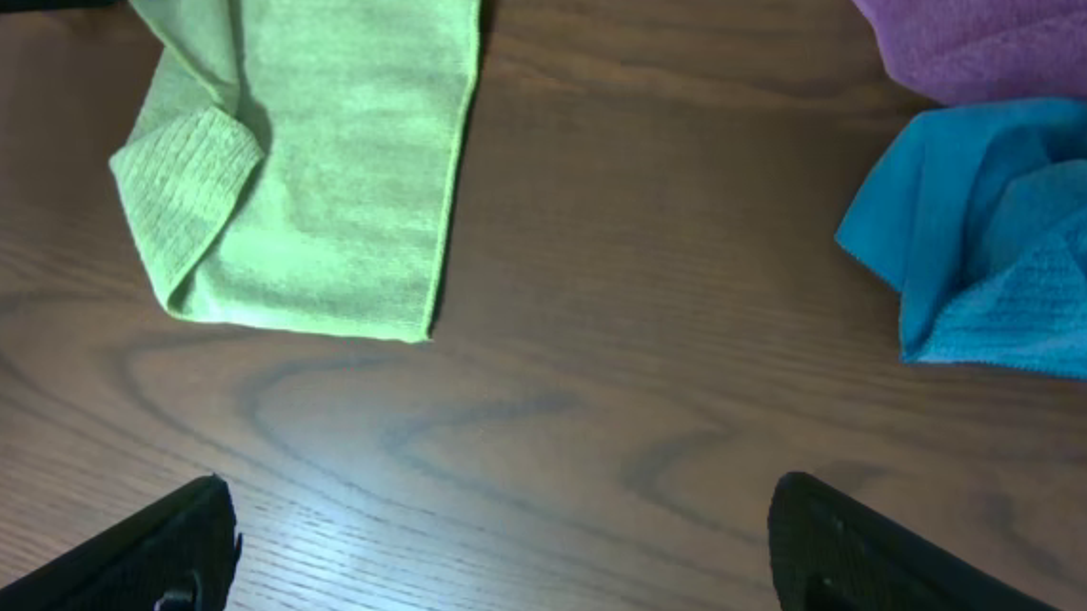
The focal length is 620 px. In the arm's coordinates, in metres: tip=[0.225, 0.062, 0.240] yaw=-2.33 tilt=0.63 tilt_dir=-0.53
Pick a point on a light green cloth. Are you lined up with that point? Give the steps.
Light green cloth: at (284, 164)
Spot straight below the gripper: (570, 440)
Error right in the picture ≈ -0.179 m
Error up in the picture ≈ 0.170 m
Picture right, in the arm's axes = (cos(yaw), sin(yaw)) = (cos(-2.33), sin(-2.33)) = (-0.688, -0.725)
Picture up, in the arm's axes = (-sin(yaw), cos(yaw)) = (0.725, -0.688)
Move = error right · picture right + error up · picture up = -0.179 · (-0.688, -0.725) + 0.170 · (0.725, -0.688) = (0.246, 0.013) m
Target = tip + move = (0.225, 0.062) + (0.246, 0.013) = (0.471, 0.075) m
Length of the move = √(0.246² + 0.013²) = 0.246 m
Lined up (within 0.02 m)? 0.246 ≥ 0.02, so no
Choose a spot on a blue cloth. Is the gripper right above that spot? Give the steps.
Blue cloth: at (975, 223)
Spot straight below the gripper: (570, 440)
Error right in the picture ≈ 0.190 m
Error up in the picture ≈ 0.103 m
Picture right, in the arm's axes = (cos(yaw), sin(yaw)) = (cos(-2.33), sin(-2.33)) = (-0.688, -0.725)
Picture up, in the arm's axes = (-sin(yaw), cos(yaw)) = (0.725, -0.688)
Move = error right · picture right + error up · picture up = 0.190 · (-0.688, -0.725) + 0.103 · (0.725, -0.688) = (-0.056, -0.209) m
Target = tip + move = (0.225, 0.062) + (-0.056, -0.209) = (0.169, -0.147) m
Length of the move = √((-0.056)² + (-0.209)²) = 0.216 m
Lined up (within 0.02 m)? 0.216 ≥ 0.02, so no
